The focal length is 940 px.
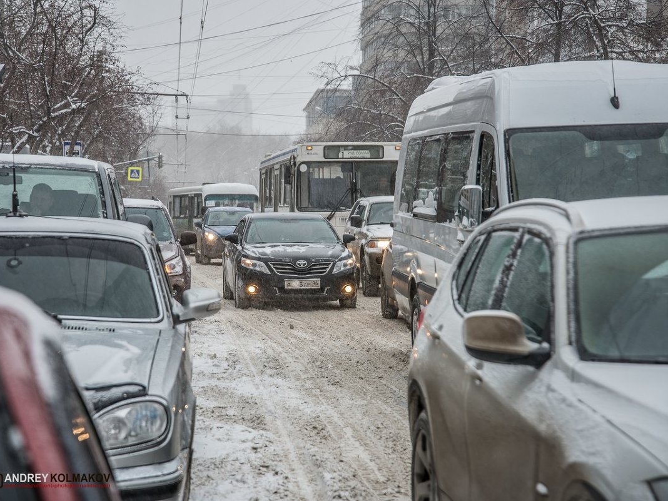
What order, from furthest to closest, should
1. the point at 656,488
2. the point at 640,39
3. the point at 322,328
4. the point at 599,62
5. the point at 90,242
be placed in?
1. the point at 640,39
2. the point at 322,328
3. the point at 599,62
4. the point at 90,242
5. the point at 656,488

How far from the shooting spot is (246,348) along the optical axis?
10.7 meters

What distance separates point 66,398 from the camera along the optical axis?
1.20 m

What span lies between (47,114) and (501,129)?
22.2 meters

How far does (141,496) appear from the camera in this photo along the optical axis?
3.82 meters

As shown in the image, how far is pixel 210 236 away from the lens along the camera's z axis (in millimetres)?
27749

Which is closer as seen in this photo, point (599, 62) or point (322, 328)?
point (599, 62)

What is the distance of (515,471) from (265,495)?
242cm

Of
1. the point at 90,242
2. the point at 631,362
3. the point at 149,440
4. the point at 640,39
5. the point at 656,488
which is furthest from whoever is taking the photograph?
the point at 640,39

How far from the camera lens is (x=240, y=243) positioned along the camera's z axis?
15867 millimetres

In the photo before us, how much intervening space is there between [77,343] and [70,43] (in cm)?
3082

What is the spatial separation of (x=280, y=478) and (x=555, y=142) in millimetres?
3523

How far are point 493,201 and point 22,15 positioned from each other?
26.3 metres

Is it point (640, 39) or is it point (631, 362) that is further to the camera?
point (640, 39)

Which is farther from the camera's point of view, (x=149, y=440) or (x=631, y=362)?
(x=149, y=440)

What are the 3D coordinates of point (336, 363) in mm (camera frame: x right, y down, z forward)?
(23, 1161, 9742)

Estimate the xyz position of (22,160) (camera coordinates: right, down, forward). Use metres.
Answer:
(-2.99, -0.87, 9.08)

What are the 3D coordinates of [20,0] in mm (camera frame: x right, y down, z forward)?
(-10266, -8168, 30903)

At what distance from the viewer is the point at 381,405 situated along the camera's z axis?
7.61 meters

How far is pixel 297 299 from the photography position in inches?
591

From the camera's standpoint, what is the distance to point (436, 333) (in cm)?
423

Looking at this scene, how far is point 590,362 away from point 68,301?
124 inches

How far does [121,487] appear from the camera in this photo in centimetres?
375
